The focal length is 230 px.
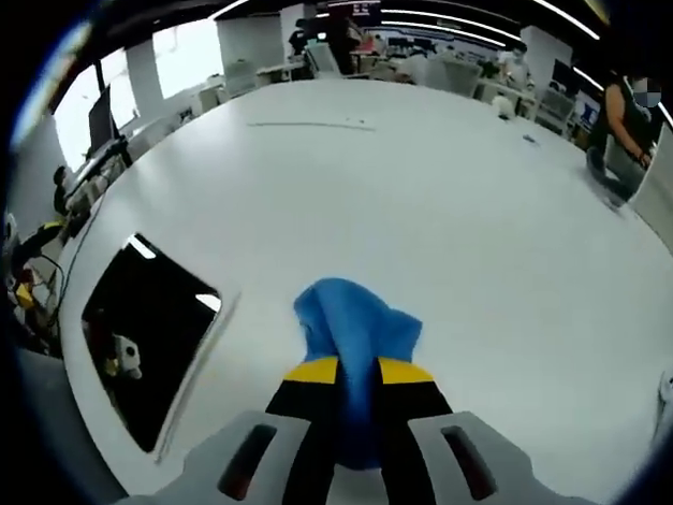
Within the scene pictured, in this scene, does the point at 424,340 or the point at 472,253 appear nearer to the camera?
the point at 424,340

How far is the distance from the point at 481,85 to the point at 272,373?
2.865 metres

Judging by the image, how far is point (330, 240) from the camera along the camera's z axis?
0.183 m

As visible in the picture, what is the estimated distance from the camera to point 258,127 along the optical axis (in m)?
0.401

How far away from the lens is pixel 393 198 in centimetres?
21.2

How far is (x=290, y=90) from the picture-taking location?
0.679m

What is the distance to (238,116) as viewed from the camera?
50.4cm

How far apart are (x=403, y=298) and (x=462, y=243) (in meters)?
0.077

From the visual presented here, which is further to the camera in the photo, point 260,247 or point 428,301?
point 260,247

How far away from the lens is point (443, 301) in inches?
5.53

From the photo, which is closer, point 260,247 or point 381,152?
point 260,247

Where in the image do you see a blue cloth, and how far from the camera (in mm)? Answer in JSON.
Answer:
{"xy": [355, 322], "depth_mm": 109}

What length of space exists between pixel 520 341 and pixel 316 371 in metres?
0.141

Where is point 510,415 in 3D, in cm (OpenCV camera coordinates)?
(10.8, 10.3, 8.2)

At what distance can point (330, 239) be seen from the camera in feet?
0.602

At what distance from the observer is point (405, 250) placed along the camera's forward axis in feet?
0.559

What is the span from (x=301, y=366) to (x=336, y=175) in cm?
20.5

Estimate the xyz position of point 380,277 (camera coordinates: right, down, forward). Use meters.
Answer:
(0.031, 0.018, 0.157)
